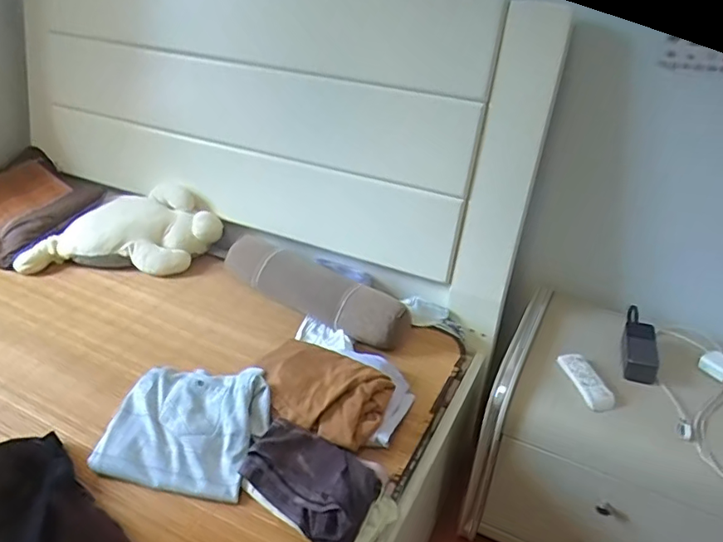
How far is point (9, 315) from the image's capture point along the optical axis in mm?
1157

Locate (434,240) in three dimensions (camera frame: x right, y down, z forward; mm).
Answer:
(160, -67, 1201)

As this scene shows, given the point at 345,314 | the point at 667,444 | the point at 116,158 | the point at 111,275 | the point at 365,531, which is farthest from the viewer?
the point at 116,158

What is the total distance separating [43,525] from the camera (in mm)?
628

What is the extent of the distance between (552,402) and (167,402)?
2.258 ft

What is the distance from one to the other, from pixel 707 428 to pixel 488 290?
1.515 feet

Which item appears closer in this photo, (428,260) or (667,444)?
(667,444)

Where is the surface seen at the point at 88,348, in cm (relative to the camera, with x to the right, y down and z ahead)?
(-55.4, 15.7, 110.9)

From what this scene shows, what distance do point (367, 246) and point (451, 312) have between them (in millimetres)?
244

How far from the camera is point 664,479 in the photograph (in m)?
0.927

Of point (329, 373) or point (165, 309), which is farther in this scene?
point (165, 309)

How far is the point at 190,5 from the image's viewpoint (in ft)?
4.795

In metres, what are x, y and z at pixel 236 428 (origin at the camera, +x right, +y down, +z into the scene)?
(-0.203, 0.258, 0.893)

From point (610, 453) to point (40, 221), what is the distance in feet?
4.525

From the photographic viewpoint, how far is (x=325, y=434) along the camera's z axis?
0.890 m

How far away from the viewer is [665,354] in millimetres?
1101

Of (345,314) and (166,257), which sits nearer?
(345,314)

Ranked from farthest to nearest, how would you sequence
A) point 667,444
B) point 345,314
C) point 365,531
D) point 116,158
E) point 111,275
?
1. point 116,158
2. point 111,275
3. point 345,314
4. point 667,444
5. point 365,531

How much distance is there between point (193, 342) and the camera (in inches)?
45.13

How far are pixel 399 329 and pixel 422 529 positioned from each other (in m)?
0.495

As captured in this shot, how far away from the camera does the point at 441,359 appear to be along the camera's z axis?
111.5 centimetres

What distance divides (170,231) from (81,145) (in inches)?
17.65

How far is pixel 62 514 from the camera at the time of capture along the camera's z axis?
65.9cm
